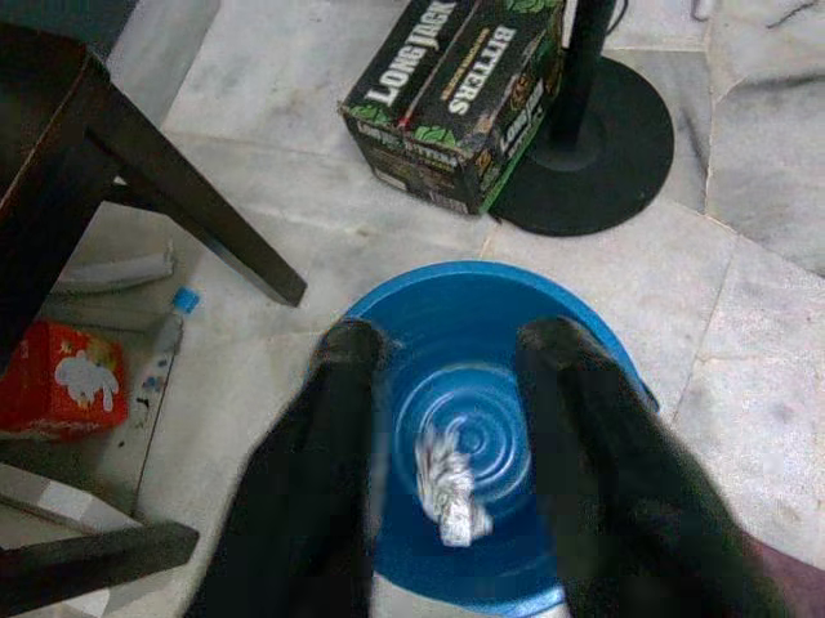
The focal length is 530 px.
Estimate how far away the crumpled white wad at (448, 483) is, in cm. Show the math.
Real size ≈ 6.7 cm
Opposite edges: (418, 495), (472, 474)
Apparent size = √((472 - 418)² + (495 - 474)²) = 58 px
Distance from the camera = focal length · real size / apparent size = 530 · 6.7 / 58 = 61.2 cm
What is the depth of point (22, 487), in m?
0.537
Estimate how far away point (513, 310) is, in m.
0.477
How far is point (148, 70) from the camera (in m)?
0.860
